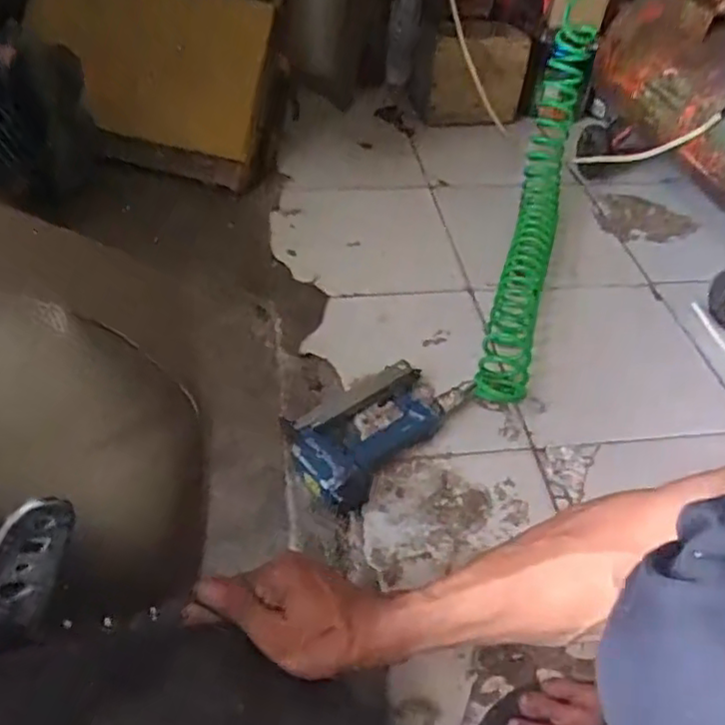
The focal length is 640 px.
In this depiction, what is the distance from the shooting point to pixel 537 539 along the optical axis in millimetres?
422

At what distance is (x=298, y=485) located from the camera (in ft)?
2.369

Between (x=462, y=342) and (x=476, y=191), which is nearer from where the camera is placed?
(x=462, y=342)

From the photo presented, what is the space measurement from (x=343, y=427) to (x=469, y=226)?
55.6 centimetres

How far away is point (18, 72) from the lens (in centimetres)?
82.2

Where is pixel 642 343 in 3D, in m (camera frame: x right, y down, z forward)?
(0.402, -0.028, 0.918)

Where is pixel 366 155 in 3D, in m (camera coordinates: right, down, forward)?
(0.009, -0.402, 1.242)

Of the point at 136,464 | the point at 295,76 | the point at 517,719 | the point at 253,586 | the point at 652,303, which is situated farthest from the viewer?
the point at 295,76

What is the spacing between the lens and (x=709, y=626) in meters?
0.206

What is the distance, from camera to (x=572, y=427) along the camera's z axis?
0.789 meters

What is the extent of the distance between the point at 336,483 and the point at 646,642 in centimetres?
47.4

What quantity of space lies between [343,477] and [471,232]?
2.125ft

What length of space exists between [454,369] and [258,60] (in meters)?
0.584

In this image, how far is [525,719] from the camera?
542mm

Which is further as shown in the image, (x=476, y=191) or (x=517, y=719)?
(x=476, y=191)

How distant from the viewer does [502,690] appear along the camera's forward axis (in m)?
0.576

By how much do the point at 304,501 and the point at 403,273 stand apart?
0.398m

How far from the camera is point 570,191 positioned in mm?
1157

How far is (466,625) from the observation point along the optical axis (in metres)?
0.417

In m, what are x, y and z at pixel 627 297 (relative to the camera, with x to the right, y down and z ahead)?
(0.410, -0.101, 0.989)

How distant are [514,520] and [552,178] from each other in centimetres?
64.7

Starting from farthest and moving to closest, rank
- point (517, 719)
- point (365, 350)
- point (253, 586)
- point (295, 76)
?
point (295, 76), point (365, 350), point (517, 719), point (253, 586)

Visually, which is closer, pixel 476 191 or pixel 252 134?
pixel 252 134
